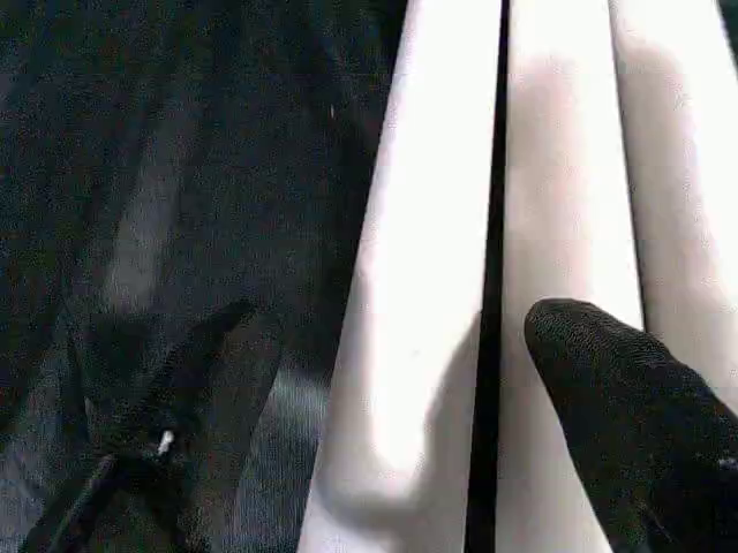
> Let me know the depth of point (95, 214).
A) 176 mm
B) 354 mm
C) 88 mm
A
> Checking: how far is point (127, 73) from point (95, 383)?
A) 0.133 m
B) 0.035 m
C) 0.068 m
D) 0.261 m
A
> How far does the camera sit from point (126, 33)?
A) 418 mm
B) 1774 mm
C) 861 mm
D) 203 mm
D
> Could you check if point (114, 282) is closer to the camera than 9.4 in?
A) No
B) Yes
B
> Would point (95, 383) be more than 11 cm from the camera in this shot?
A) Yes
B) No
A
